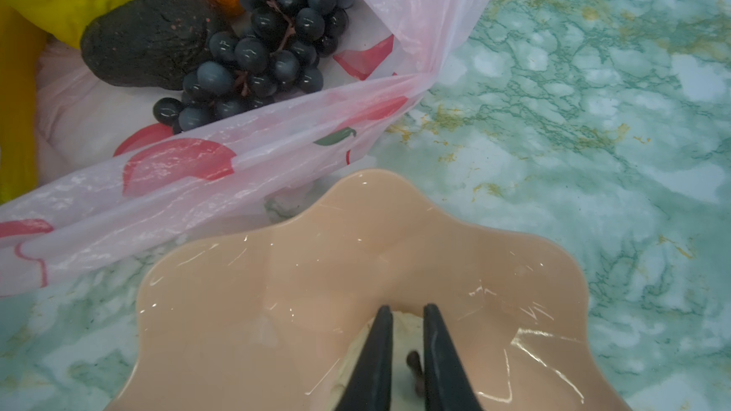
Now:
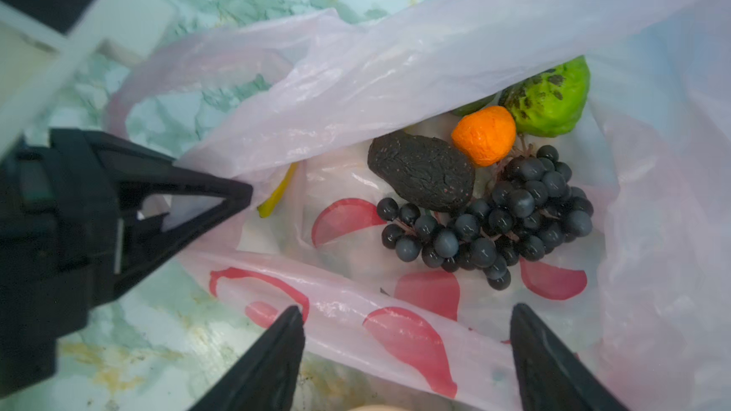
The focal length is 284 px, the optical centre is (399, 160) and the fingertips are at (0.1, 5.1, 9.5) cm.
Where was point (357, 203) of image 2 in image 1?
[145, 133]
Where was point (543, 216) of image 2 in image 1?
out of view
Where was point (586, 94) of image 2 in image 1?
out of view
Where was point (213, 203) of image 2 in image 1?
out of view
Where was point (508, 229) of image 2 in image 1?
[278, 24]
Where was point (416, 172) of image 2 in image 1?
[130, 33]
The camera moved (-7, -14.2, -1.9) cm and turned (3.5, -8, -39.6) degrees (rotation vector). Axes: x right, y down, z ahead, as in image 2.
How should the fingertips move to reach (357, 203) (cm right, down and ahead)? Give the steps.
Match in image 1: (145, 133)
Lens distortion: small
Without the rotation = (145, 133) rotated by (-3.5, 8, 39.6) degrees = (269, 25)
Disparity in y = 25 - 203 = -178 px
Pixels from centre = 25 - 160 = -135 px
Depth = (focal length * move down - pixels from centre * move ahead) / disparity = (284 * (-14.2) - (-135) * (-1.9)) / (-178) = (-4032.8 - 256.5) / (-178) = -4289.3 / (-178) = 24.1 cm
Right of the camera ≈ -3.6 cm
Down from the camera ≈ 3.4 cm
From the fingertips = (right, down, depth) - fingertips = (-3.6, 3.4, 24.1) - (0.1, 5.1, 9.5) = (-3.7, -1.7, 14.6) cm
Would the fingertips close on that exact spot? no
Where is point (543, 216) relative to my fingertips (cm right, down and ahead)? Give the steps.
Match in image 1: out of view, so can't triangulate
Depth by eye ≈ 21.4 cm
Right of the camera ≈ 10.8 cm
Down from the camera ≈ 4.0 cm
From the fingertips = (right, down, depth) - fingertips = (10.8, 4.0, 21.4) - (0.1, 5.1, 9.5) = (10.7, -1.1, 11.9) cm
Would the fingertips close on that exact spot? no
